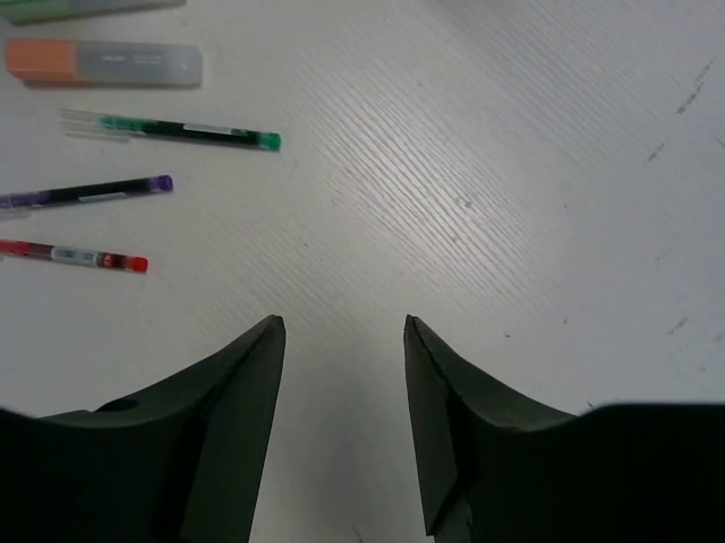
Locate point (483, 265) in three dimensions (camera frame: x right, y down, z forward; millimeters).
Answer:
(72, -8, 267)

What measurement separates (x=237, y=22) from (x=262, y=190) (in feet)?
0.356

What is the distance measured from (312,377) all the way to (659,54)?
0.285m

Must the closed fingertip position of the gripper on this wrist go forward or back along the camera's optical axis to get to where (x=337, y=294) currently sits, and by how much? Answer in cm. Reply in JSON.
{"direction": "forward", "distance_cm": 12.3}

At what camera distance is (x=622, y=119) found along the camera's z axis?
10.34 inches

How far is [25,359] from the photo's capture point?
11.20 inches

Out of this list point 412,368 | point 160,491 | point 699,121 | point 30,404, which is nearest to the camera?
point 160,491

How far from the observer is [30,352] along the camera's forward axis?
0.933 ft

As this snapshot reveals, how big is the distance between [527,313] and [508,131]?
110mm

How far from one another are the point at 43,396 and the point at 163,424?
0.952 ft

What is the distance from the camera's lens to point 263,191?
0.903 ft

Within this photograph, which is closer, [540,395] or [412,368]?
[412,368]

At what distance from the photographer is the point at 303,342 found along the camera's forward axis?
273mm

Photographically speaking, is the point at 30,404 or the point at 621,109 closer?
the point at 621,109

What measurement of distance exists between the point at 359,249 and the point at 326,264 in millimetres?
22

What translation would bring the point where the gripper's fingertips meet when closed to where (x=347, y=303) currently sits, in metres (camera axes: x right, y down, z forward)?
(-0.003, -0.001, 0.122)

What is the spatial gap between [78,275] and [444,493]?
28.5 cm

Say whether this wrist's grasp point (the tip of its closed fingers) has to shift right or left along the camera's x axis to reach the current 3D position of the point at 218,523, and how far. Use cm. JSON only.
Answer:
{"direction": "left", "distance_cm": 2.1}

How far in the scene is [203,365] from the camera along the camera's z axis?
100mm

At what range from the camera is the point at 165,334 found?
279mm

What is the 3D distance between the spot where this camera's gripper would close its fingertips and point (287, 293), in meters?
0.131

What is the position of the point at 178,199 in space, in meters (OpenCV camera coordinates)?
(-0.116, -0.050, 0.278)

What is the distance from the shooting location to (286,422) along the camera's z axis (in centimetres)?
27.4

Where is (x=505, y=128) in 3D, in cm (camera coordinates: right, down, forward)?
(8.6, -9.1, 26.7)

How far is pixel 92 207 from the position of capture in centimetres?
28.2

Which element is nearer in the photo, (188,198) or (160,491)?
(160,491)

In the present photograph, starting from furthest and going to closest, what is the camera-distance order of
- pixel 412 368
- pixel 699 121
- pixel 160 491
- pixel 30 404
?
1. pixel 30 404
2. pixel 699 121
3. pixel 412 368
4. pixel 160 491
